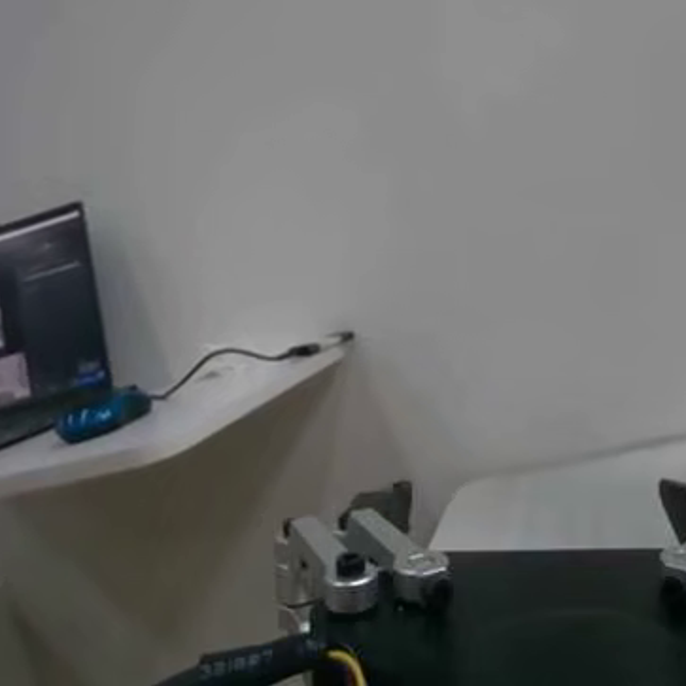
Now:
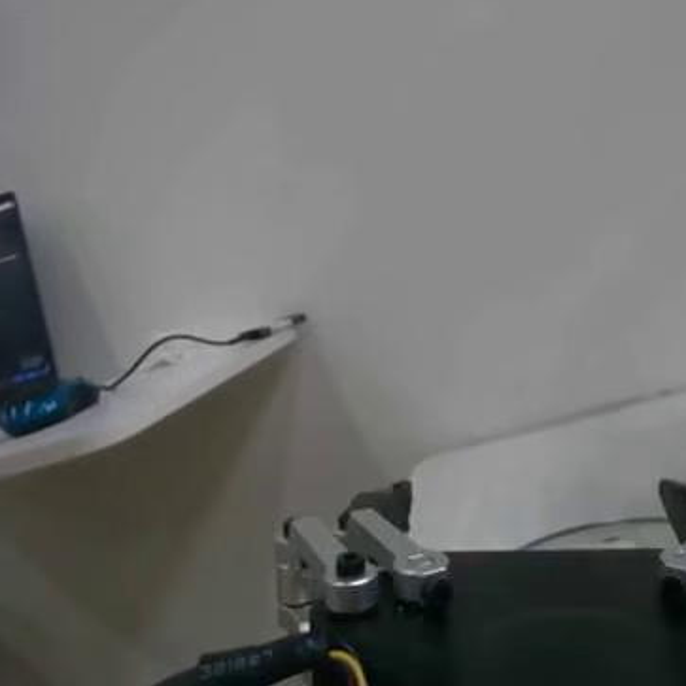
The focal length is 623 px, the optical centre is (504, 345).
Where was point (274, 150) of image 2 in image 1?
[333, 168]
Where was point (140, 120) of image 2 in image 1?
[205, 135]
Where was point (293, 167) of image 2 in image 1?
[350, 186]
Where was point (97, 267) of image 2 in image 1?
[155, 277]
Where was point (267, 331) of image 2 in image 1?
[315, 348]
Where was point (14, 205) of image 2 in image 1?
[80, 213]
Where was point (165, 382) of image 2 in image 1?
[215, 395]
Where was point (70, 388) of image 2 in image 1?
[124, 397]
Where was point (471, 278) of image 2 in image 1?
[522, 303]
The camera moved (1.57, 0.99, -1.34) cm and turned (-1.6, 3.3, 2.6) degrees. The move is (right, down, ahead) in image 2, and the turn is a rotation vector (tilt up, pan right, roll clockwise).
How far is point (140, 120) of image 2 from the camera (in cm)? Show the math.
Same point in image 1: (205, 135)
Lens distortion: small
Without the rotation = (205, 135) rotated by (1.6, -3.3, -2.6) degrees = (146, 124)
Disparity in x = 146 - 140 = 6 px, too small to triangulate
Depth by eye ≈ 72.9 cm
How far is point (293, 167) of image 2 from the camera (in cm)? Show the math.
Same point in image 1: (350, 186)
Lens distortion: small
Without the rotation = (350, 186) rotated by (1.6, -3.3, -2.6) degrees = (302, 173)
Disparity in x = 302 - 293 = 9 px, too small to triangulate
Depth by eye ≈ 72.6 cm
